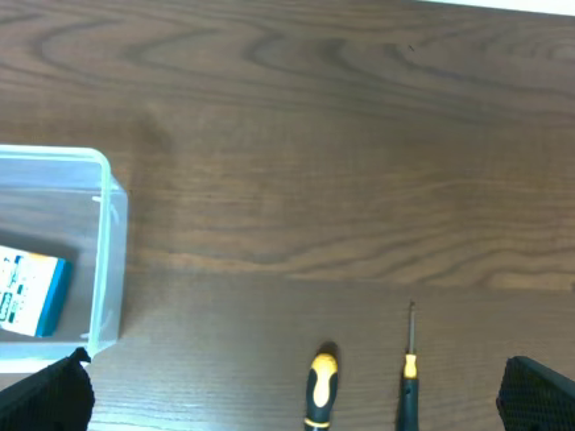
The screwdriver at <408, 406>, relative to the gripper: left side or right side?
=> right
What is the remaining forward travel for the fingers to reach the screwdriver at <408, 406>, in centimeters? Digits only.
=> 24.8
